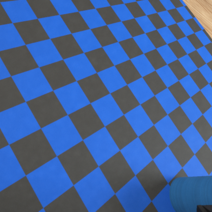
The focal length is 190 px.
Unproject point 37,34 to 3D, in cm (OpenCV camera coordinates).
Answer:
(-5.1, -5.4, 13.6)

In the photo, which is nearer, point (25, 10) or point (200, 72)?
point (25, 10)

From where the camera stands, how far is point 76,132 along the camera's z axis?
0.121 metres

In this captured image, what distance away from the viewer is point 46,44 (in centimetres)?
13.6

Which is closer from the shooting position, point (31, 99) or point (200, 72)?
point (31, 99)

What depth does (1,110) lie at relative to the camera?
0.106 m

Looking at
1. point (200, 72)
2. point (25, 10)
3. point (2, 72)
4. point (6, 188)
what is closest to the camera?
point (6, 188)

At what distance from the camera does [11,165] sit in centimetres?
9.9

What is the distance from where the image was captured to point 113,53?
16.2cm

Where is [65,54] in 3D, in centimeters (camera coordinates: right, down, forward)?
(-3.1, -3.9, 14.0)

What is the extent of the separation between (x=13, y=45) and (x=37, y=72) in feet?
0.082

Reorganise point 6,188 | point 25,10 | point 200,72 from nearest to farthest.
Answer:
point 6,188
point 25,10
point 200,72

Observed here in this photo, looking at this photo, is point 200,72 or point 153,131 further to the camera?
point 200,72

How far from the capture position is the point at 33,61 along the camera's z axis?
4.99 inches

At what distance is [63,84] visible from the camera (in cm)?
13.0

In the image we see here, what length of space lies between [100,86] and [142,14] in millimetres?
110

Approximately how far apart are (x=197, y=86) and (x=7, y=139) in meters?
0.180

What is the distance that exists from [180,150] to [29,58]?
13.6 cm

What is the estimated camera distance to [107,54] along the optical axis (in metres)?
0.159

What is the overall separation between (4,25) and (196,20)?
22.9cm

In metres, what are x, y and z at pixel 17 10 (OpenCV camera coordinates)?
(-0.067, -0.072, 0.137)

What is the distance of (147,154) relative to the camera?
0.138 m

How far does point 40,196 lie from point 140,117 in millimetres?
89
